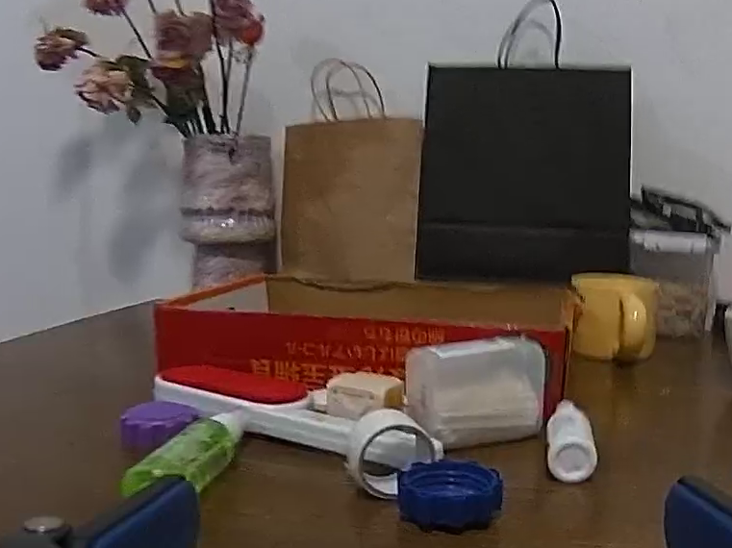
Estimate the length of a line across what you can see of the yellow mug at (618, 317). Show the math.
True span ≈ 9.1 cm
Opposite edges: (568, 315), (656, 320)
Apparent span = √((656 − 568)² + (320 − 315)²) = 88 px
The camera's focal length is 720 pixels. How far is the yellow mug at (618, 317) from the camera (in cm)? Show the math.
Depth = focal length × true span ÷ apparent span = 720 × 9.1 ÷ 88 = 74.5 cm
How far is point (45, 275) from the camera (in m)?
1.142
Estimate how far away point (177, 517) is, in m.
0.117
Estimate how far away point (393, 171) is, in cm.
92.2
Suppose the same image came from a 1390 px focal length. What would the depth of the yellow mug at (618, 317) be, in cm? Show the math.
Depth = focal length × true span ÷ apparent span = 1390 × 9.1 ÷ 88 = 143.7 cm
